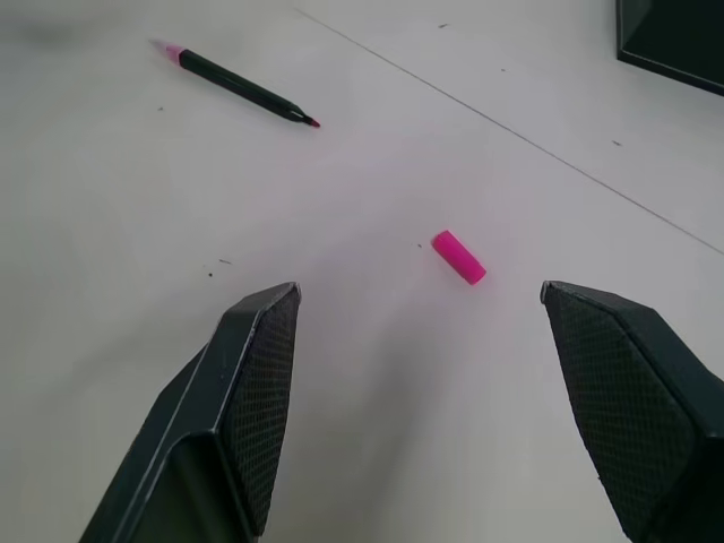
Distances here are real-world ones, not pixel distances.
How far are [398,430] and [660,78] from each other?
14.69 inches

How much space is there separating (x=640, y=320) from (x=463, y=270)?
0.152m

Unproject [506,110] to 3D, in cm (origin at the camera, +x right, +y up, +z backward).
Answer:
(10.1, 10.9, -30.0)

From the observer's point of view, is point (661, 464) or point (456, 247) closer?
point (661, 464)

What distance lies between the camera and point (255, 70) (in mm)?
273

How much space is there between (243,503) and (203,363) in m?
0.021

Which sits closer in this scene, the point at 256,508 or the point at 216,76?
the point at 256,508

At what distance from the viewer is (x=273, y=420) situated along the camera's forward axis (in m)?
0.077

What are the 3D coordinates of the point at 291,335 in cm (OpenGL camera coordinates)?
(-1.4, -1.3, -9.3)

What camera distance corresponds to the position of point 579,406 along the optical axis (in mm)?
85

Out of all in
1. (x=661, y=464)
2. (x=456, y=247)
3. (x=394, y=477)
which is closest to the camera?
(x=661, y=464)

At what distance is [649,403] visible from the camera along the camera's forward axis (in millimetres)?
63

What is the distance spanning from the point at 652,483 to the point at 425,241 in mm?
175

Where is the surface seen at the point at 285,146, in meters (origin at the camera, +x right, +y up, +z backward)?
(-0.039, 0.070, -0.249)

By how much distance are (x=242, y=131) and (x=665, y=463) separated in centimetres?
24.0

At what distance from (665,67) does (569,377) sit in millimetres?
386

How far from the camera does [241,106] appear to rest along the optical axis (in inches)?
10.10

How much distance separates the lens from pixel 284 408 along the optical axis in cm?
8.4

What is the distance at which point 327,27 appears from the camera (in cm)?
30.3

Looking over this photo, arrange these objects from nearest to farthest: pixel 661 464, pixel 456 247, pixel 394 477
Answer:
pixel 661 464 → pixel 394 477 → pixel 456 247

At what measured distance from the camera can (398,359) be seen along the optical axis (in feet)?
0.639

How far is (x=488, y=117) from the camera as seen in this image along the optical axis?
29.5 centimetres
